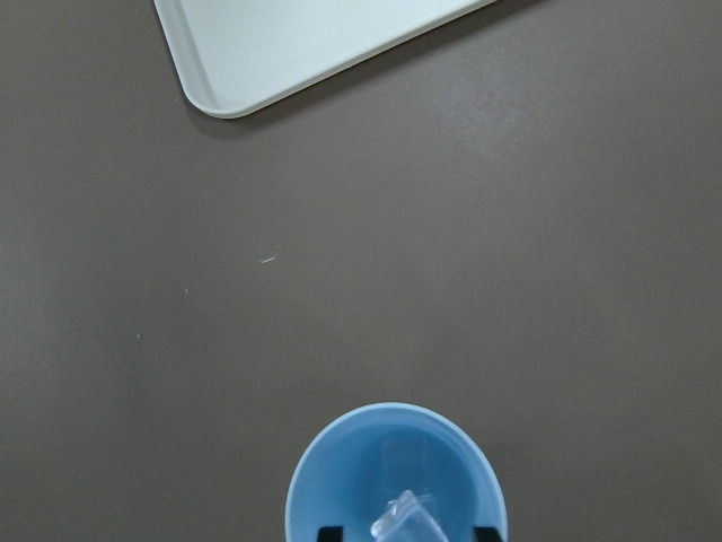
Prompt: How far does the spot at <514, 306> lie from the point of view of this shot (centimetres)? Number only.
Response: 27.4

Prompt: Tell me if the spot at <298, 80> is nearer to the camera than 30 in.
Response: Yes.

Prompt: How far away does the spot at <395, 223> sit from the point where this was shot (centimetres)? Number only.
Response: 29.8

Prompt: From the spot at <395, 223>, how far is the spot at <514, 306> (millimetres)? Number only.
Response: 80

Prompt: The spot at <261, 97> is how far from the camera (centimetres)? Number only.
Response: 32.9

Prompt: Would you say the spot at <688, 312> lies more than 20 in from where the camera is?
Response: No.

